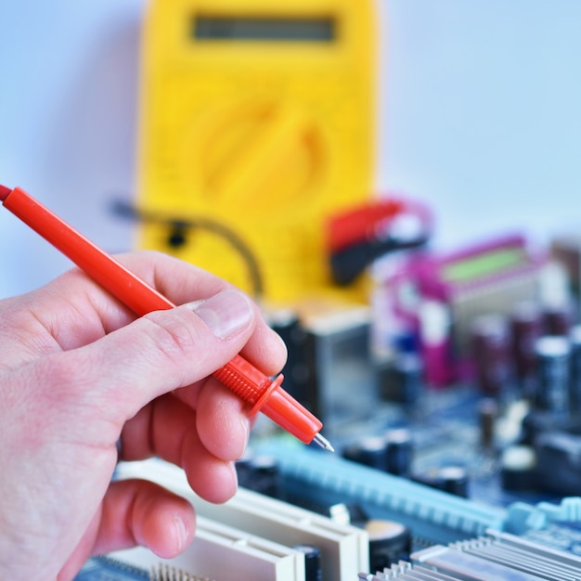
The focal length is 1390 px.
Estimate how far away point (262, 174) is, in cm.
40.0
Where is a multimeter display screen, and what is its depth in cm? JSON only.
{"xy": [263, 29], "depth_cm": 41.9}
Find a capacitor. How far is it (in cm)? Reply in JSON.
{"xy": [524, 343], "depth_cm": 35.1}
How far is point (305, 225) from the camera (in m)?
0.400
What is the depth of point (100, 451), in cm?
23.2
